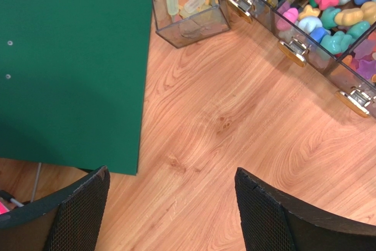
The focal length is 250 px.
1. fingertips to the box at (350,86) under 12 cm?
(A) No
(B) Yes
(A)
